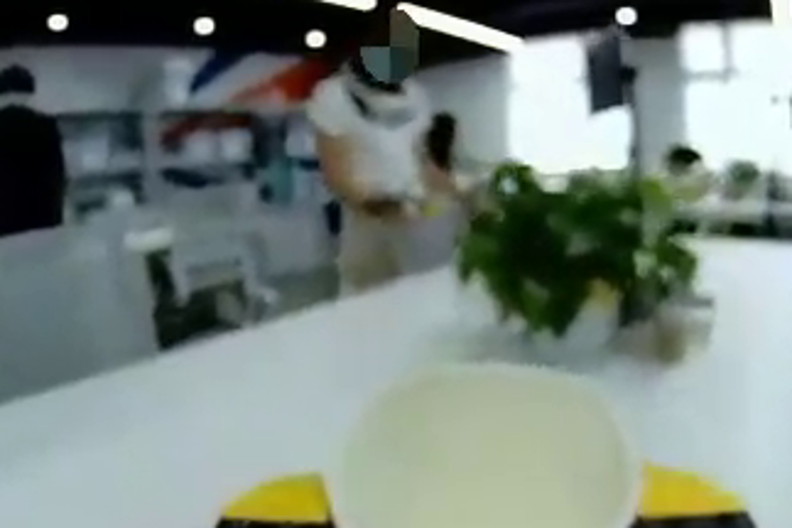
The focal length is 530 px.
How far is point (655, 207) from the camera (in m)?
0.744
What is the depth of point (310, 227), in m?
2.924
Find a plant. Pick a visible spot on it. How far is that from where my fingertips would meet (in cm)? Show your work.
Where the fingertips would meet: pixel (454, 453), depth ≈ 12.4 cm
Plant: pixel (550, 249), depth ≈ 70.8 cm
Ahead = object depth − fingertip depth = 70.8 − 12.4 = 58.4 cm
Right of the fingertips ≈ 12.0 cm
Down from the fingertips ≈ -5.3 cm
Distance = √(ahead² + right² + down²) = √(58.4² + 12.0² + (-5.3)²) = 59.9 cm
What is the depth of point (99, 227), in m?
0.802
